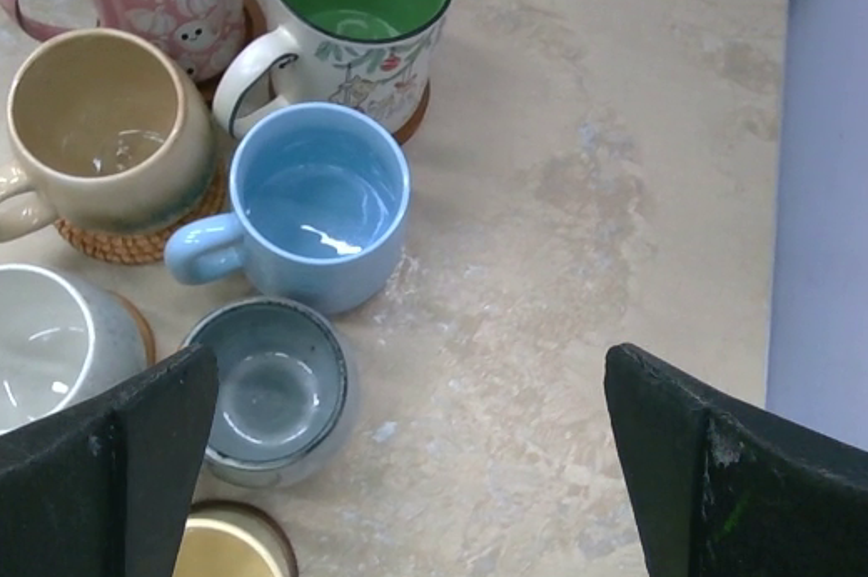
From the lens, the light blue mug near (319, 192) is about 41.5 cm away.
